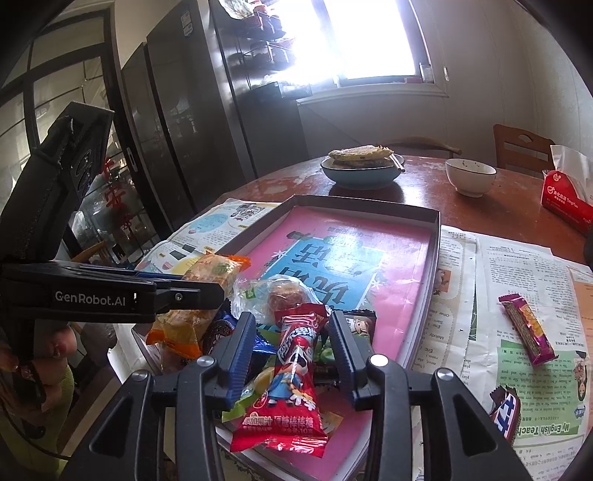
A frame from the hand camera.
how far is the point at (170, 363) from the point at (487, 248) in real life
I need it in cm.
36.4 centimetres

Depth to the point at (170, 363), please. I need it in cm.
14.2 centimetres

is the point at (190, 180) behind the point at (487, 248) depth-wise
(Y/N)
Y

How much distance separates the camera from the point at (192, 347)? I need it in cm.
13.1 centimetres

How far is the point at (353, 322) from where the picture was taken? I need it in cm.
15.3 centimetres

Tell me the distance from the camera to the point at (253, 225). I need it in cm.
30.2 centimetres

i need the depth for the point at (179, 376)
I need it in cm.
6.7 centimetres

